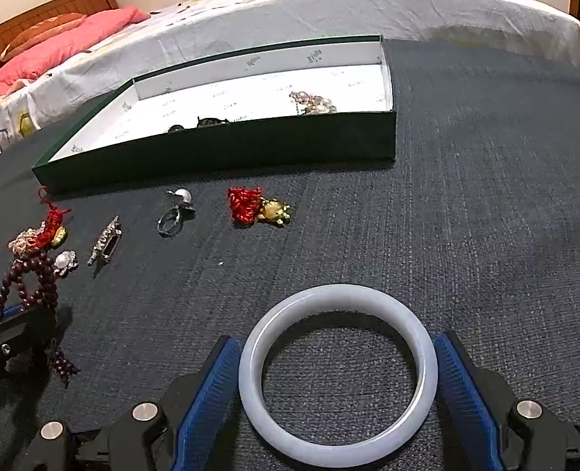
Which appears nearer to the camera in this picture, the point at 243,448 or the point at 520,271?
the point at 243,448

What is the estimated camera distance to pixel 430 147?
0.218 meters

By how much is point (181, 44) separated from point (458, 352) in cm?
71.1

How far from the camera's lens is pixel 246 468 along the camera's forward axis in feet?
0.336

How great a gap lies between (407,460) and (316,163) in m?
0.179

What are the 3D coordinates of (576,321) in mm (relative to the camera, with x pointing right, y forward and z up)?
(120, 109, -36)

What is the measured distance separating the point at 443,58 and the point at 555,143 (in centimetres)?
22.3

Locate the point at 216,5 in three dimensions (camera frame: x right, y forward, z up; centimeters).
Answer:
(-24.7, 88.7, 69.6)

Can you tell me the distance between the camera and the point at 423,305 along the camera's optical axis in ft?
0.443

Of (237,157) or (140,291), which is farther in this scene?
(237,157)

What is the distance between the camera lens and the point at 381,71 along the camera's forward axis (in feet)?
1.083

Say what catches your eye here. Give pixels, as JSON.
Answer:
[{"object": "pale white bangle", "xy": [339, 375]}]

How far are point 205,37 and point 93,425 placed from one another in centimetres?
65.7

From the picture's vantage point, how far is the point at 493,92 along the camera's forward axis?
272 mm

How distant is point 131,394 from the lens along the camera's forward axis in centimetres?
13.2

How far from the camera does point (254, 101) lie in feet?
1.065

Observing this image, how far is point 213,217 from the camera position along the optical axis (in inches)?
8.10

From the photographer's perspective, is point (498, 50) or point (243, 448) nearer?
point (243, 448)
